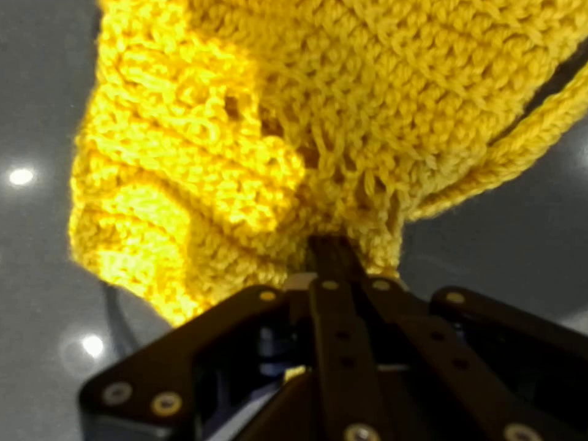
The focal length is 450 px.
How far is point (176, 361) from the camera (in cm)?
9.4
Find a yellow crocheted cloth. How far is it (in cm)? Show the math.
Pixel: (295, 118)
Edge pixels: (75, 162), (533, 162)
Size in pixels = 533 − 75 = 458 px
Actual size ≈ 17.0 cm
Depth = focal length × actual size ÷ size in pixels = 450 × 17.0 ÷ 458 = 16.7 cm
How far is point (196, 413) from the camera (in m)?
0.087
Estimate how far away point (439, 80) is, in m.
0.147
